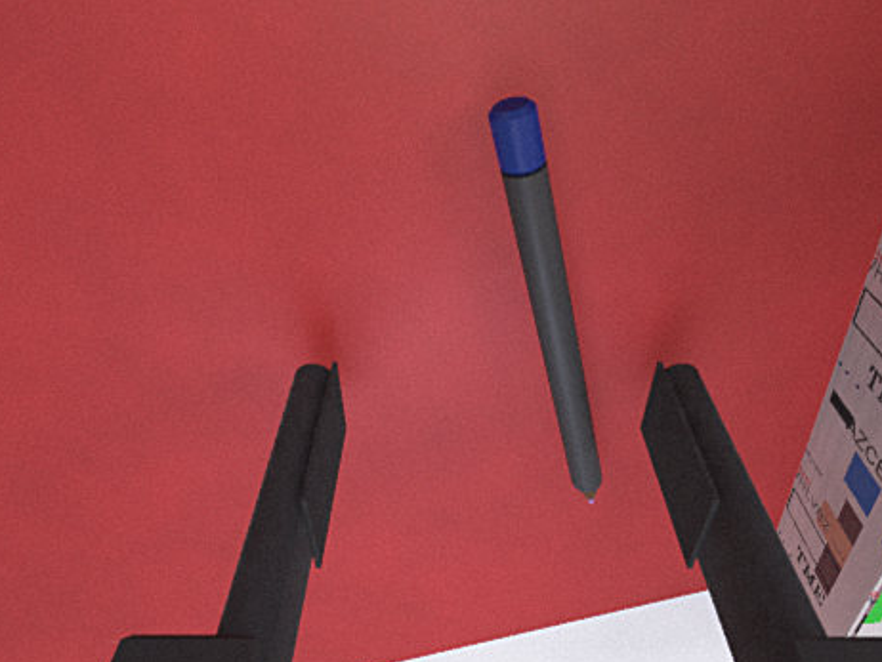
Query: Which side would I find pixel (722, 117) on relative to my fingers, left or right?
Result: right
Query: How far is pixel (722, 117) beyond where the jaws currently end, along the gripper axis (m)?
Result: 0.006 meters
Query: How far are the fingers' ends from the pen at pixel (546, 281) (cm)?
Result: 3.3 centimeters
